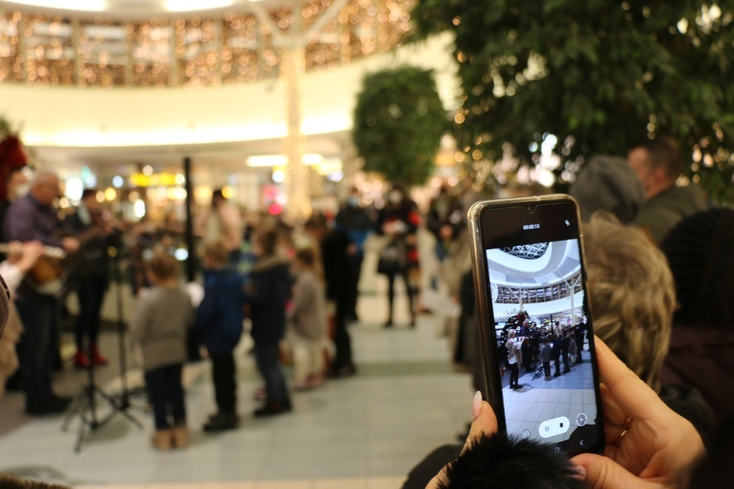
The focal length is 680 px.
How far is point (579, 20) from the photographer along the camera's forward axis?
2963 mm

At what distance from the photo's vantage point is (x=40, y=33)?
852 inches

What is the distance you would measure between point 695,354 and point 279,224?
6.01 m

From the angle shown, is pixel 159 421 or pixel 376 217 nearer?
pixel 159 421

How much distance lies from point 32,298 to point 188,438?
174 cm

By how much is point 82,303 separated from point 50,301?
2.52 ft

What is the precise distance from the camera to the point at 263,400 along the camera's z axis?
567 centimetres

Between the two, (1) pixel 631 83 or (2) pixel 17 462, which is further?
(2) pixel 17 462

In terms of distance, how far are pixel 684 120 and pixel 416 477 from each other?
2.50m

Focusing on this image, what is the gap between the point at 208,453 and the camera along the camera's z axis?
4.70 m

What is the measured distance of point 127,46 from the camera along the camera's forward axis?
2300 cm

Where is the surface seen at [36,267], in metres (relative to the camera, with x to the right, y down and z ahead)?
(-2.45, 0.17, 5.05)

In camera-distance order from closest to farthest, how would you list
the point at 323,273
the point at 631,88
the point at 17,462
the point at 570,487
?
the point at 570,487, the point at 631,88, the point at 17,462, the point at 323,273

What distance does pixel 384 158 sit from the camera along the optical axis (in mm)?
13219

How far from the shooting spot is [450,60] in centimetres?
351

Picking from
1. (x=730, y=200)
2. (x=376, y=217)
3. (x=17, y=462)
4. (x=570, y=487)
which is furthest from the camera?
(x=376, y=217)

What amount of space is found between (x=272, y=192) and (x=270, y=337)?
15.8m

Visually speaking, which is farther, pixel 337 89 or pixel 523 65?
pixel 337 89

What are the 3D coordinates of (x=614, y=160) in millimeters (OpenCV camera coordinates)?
(1117, -379, 3064)

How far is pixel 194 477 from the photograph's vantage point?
426cm

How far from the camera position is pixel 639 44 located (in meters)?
2.96

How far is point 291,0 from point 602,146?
19880 mm

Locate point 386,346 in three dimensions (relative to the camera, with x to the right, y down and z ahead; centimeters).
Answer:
(22, 118, 786)
